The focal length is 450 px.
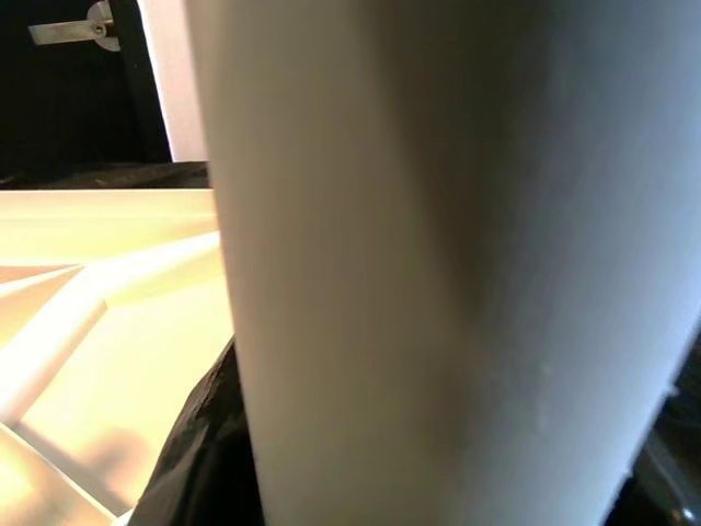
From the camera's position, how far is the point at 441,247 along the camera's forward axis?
0.046 meters

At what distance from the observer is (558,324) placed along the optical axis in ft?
0.160

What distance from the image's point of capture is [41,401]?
22.3 cm

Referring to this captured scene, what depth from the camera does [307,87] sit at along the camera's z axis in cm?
4.2

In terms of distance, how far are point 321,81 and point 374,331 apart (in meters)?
0.027

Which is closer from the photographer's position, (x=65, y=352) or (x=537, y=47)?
(x=537, y=47)

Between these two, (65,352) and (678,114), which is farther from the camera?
(65,352)

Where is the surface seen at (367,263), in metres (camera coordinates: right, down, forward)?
(0.002, 0.000, 0.048)

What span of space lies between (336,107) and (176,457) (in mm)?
50

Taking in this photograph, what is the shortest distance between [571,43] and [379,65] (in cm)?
1.7

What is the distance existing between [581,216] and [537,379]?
1.9 cm

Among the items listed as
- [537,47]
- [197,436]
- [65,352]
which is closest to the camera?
[537,47]

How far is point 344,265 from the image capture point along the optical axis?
49 mm

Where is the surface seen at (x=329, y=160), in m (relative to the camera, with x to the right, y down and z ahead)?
(-0.002, -0.010, 0.045)

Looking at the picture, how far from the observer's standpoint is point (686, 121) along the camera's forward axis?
4.2cm

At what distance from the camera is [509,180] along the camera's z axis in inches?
1.67

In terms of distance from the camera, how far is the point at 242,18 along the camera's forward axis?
0.040 metres

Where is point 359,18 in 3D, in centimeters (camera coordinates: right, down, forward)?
(0.1, -2.2, 4.0)

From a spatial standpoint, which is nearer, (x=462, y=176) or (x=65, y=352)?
(x=462, y=176)

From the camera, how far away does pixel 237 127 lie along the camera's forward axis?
0.047 m

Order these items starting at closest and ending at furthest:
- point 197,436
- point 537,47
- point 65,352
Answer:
point 537,47, point 197,436, point 65,352
